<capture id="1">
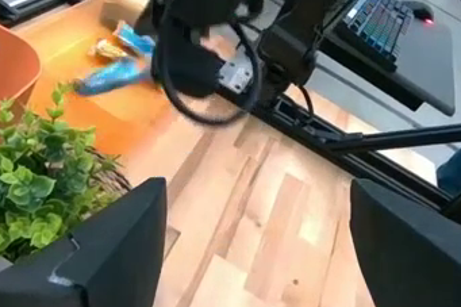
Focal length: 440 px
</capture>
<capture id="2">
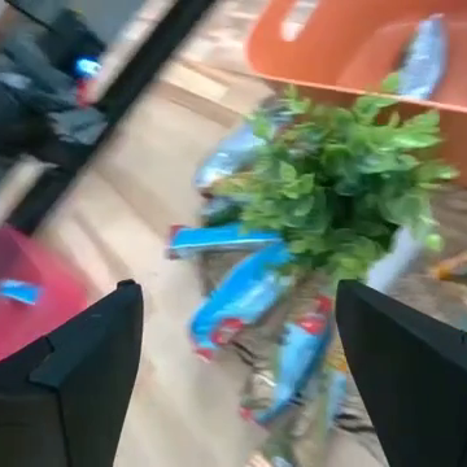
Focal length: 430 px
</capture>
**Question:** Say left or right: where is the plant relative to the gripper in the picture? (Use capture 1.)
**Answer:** Left.

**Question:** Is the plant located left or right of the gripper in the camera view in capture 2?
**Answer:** Right.

